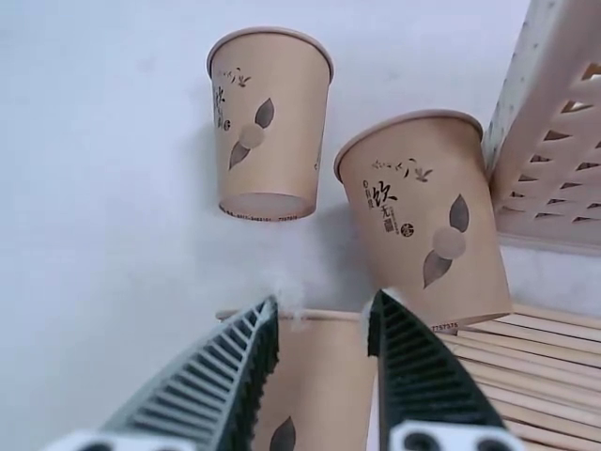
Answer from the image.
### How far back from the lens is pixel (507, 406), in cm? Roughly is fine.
I'd say 20 centimetres.

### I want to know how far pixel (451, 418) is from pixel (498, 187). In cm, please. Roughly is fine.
Around 12 centimetres, point to point.

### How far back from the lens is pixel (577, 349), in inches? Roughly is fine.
It's 8 inches away.

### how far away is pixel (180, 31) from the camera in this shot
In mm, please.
I'd say 306 millimetres.

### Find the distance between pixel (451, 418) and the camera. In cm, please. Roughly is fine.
It's about 9 centimetres away.

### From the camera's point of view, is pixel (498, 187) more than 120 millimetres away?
Yes.

